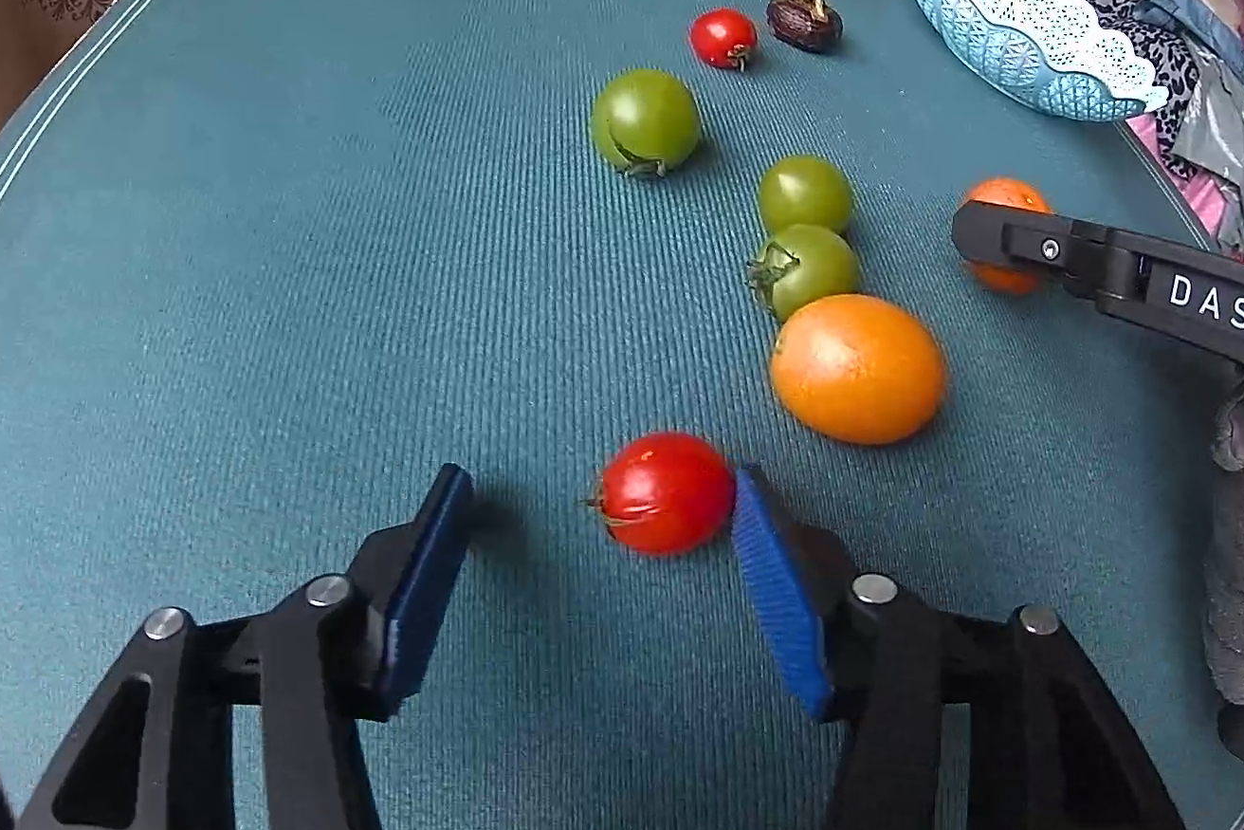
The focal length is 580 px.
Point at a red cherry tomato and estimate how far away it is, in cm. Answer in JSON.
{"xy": [663, 495], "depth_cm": 11.3}
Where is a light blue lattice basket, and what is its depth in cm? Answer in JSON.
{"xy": [1011, 24], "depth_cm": 20.9}
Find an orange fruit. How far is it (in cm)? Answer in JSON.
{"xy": [858, 366], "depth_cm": 12.2}
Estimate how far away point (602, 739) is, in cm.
10.1
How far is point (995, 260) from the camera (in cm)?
13.8
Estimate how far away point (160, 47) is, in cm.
22.7
